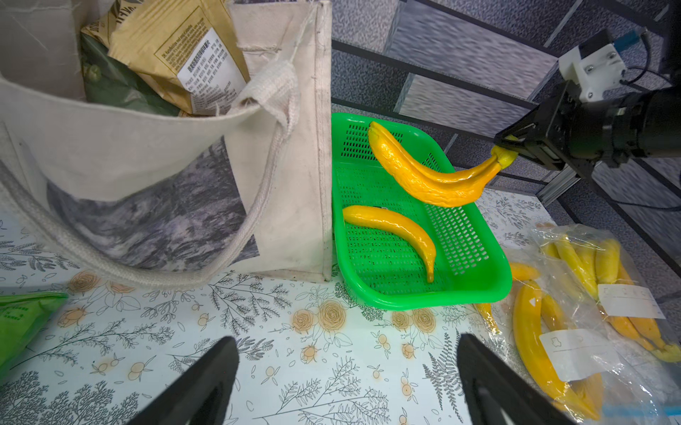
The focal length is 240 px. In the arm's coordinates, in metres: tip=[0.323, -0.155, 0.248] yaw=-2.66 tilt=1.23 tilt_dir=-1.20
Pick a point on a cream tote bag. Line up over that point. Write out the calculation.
Cream tote bag: at (166, 165)
Where the gripper would land: (283, 410)
Offset right in the picture ~ -0.097 m
Offset up in the picture ~ 0.074 m
Picture right, in the arm's axes = (cos(yaw), sin(yaw)) = (cos(-2.66), sin(-2.66)) = (-0.886, -0.463)
Picture up, in the arm's axes = (-sin(yaw), cos(yaw)) = (0.463, -0.886)
Move = offset right * picture right + offset up * picture up = -0.097 * (-0.886, -0.463) + 0.074 * (0.463, -0.886) = (0.120, -0.021) m
Goal = tip + move = (0.323, -0.155) + (0.120, -0.021) = (0.443, -0.176) m
Length of the move = sqrt(0.120**2 + (-0.021)**2) = 0.122 m
Lined up before moving (within 0.02 m)? 0.122 >= 0.02, so no
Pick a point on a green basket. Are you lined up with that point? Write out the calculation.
Green basket: at (424, 299)
Where the gripper would land: (283, 410)
Offset right in the picture ~ 0.138 m
Offset up in the picture ~ 0.091 m
Picture right, in the arm's axes = (cos(yaw), sin(yaw)) = (cos(-2.66), sin(-2.66)) = (-0.886, -0.463)
Picture up, in the arm's axes = (-sin(yaw), cos(yaw)) = (0.463, -0.886)
Move = offset right * picture right + offset up * picture up = 0.138 * (-0.886, -0.463) + 0.091 * (0.463, -0.886) = (-0.080, -0.145) m
Goal = tip + move = (0.323, -0.155) + (-0.080, -0.145) = (0.243, -0.300) m
Length of the move = sqrt((-0.080)**2 + (-0.145)**2) = 0.166 m
Lined up (within 0.02 m)? 0.166 >= 0.02, so no
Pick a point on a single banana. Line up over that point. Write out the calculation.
Single banana: at (394, 227)
Where the gripper would land: (283, 410)
Offset right in the picture ~ 0.154 m
Offset up in the picture ~ 0.245 m
Picture right, in the arm's axes = (cos(yaw), sin(yaw)) = (cos(-2.66), sin(-2.66)) = (-0.886, -0.463)
Picture up, in the arm's axes = (-sin(yaw), cos(yaw)) = (0.463, -0.886)
Move = offset right * picture right + offset up * picture up = 0.154 * (-0.886, -0.463) + 0.245 * (0.463, -0.886) = (-0.023, -0.288) m
Goal = tip + move = (0.323, -0.155) + (-0.023, -0.288) = (0.300, -0.443) m
Length of the move = sqrt((-0.023)**2 + (-0.288)**2) = 0.289 m
Lined up before moving (within 0.02 m)? 0.289 >= 0.02, so no
